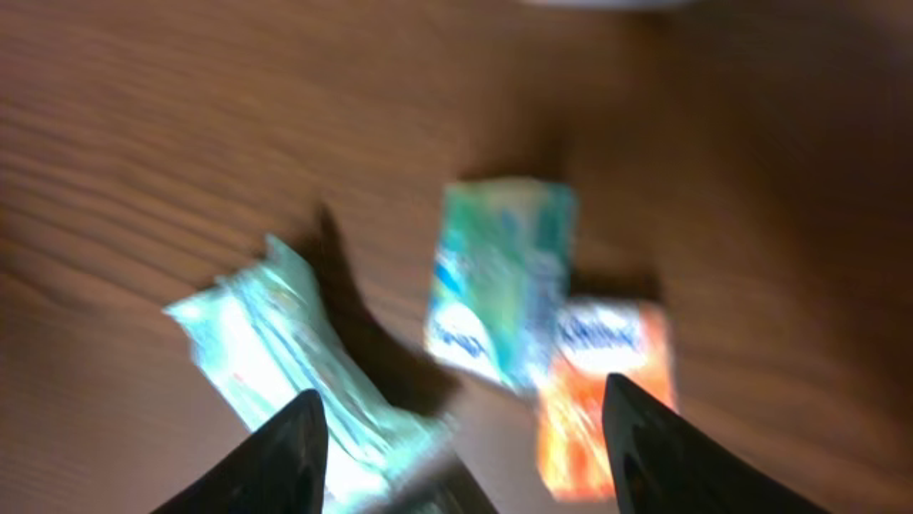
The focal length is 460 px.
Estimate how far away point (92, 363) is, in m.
0.23
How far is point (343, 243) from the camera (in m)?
0.22
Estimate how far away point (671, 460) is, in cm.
6.5
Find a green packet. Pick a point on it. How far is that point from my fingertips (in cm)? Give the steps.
Where the fingertips would meet: pixel (451, 425), depth ~ 9.5 cm
Green packet: pixel (267, 351), depth ~ 18.8 cm
Forward = object depth - fingertip depth = 18.8 - 9.5 = 9.3 cm
Right of the fingertips ~ -7.5 cm
Down from the fingertips ~ 0.5 cm
Distance = sqrt(forward**2 + right**2 + down**2) = sqrt(9.3**2 + (-7.5)**2 + 0.5**2) = 12.0 cm
